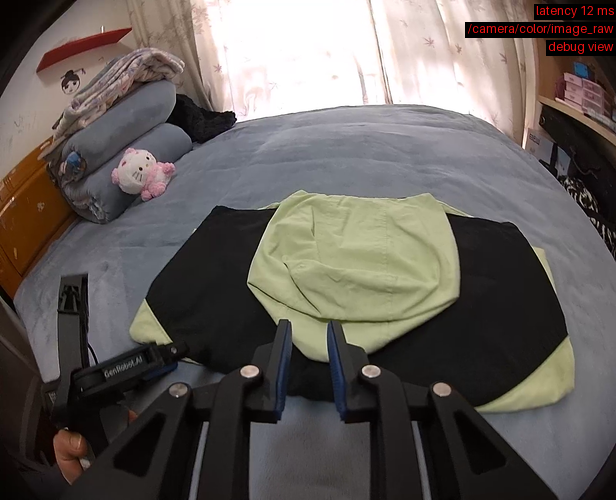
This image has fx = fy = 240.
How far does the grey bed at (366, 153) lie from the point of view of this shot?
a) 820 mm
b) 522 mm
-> b)
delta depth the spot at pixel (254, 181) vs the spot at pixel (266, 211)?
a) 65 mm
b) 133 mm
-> b)
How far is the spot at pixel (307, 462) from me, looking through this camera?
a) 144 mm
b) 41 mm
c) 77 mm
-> a)
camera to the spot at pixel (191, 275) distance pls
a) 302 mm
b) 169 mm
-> a)
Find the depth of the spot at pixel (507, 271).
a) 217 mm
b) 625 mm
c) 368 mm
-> a)
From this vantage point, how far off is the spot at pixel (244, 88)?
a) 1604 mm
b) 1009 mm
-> b)
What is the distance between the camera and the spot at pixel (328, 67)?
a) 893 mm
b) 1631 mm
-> a)
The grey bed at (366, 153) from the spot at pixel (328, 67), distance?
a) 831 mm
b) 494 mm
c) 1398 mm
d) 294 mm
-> a)
